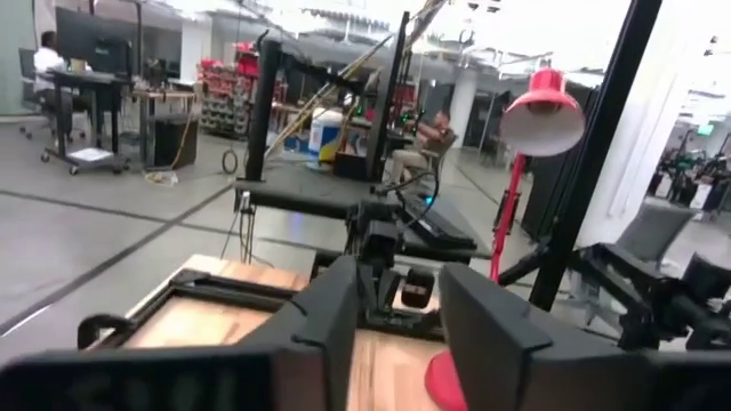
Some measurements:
### distance from camera to pixel 476,65? Answer in feet. Tell me briefly.
In camera coordinates, pixel 476,65 has a depth of 14.1 feet.

### Out of pixel 112,102 and pixel 530,315, which is closer in? Tell me briefly.
In the depth comparison of pixel 112,102 and pixel 530,315, the closer one is pixel 530,315.

### Estimate how far pixel 72,105 lies from pixel 206,217 in the physical scene. Answer in feet. Tell me briefly.
Measured point to point, pixel 206,217 and pixel 72,105 are 5.9 feet apart.

### Distance of pixel 206,217 from the lens? Answer in feet. Tell me briefly.
Pixel 206,217 appears at a camera distance of 10.4 feet.

